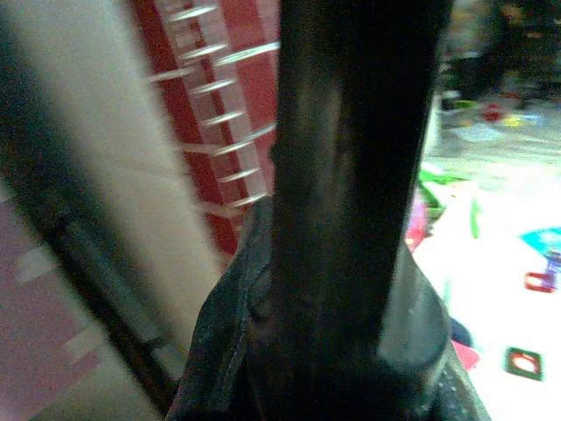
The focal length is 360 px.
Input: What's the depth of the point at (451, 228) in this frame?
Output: 76.5 centimeters
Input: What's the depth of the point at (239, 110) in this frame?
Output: 23.5 centimeters
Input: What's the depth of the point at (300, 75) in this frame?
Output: 5.0 centimeters
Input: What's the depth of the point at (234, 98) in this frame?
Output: 23.1 centimeters
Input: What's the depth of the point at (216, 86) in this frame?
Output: 22.6 centimeters
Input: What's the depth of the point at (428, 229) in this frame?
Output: 74.2 centimeters
